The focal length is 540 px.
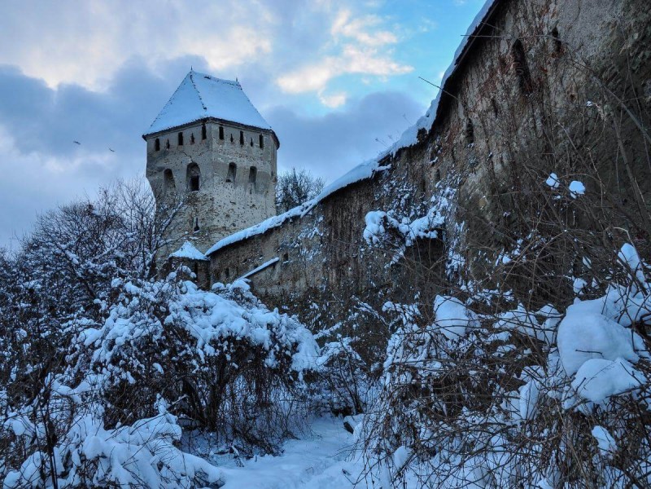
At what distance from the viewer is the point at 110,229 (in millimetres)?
17578

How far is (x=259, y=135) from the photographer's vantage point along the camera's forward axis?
2355 cm

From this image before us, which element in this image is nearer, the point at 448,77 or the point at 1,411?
the point at 1,411

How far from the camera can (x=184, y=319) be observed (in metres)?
5.77

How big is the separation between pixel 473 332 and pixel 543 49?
4.32 meters

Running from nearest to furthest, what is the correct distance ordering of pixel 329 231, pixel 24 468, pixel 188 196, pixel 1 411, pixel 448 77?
pixel 24 468 → pixel 1 411 → pixel 448 77 → pixel 329 231 → pixel 188 196

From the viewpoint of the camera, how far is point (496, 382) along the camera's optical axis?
2131mm

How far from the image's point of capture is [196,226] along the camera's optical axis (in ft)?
70.6

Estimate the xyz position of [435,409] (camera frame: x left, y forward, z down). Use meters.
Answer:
(-0.53, 2.58, 0.79)

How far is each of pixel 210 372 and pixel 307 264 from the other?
6.74m

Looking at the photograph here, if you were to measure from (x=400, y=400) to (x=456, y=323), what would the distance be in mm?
513

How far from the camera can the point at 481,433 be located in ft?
6.59

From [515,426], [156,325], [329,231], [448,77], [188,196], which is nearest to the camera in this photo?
[515,426]

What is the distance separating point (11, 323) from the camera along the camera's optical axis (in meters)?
11.5

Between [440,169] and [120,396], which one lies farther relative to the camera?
[440,169]

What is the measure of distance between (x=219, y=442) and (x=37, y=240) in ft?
48.5

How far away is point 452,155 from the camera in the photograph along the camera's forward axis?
26.1 feet

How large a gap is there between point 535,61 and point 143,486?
5429 mm

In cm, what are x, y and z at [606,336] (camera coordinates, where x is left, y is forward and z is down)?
(-83, 159, 27)

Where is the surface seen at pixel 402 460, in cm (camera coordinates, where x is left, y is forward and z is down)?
(-38, 267, 107)

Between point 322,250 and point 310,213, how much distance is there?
1.24 metres

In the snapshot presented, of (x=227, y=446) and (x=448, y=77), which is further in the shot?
(x=448, y=77)

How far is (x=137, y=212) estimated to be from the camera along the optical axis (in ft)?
59.8
